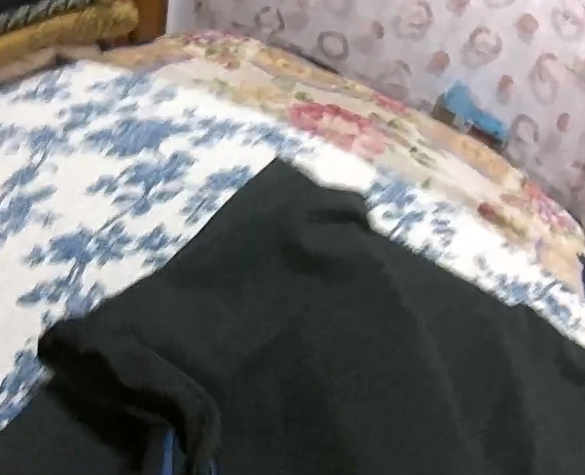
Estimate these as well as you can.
From the spot at pixel (336,317), how far is the spot at pixel (72,285)?
A. 5.1 centimetres
B. 11.1 centimetres
=> B.
From the spot at pixel (62,449), how far is the spot at pixel (487,319)?
A. 6.1 centimetres
B. 10.6 centimetres
C. 18.4 centimetres
D. 32.1 centimetres
=> C.
From the spot at pixel (450,49), how far is the spot at pixel (334,36)?
A. 75.6 centimetres
B. 53.8 centimetres
=> B.
Find the depth of the spot at pixel (487,319).
A. 29.7 centimetres
B. 18.9 centimetres
=> B.
closer to camera: the spot at pixel (72,285) or the spot at pixel (450,49)?
A. the spot at pixel (72,285)
B. the spot at pixel (450,49)
=> A.
Need depth of the spot at pixel (334,36) from the camera.
A. 384.2 centimetres
B. 191.3 centimetres
=> B.
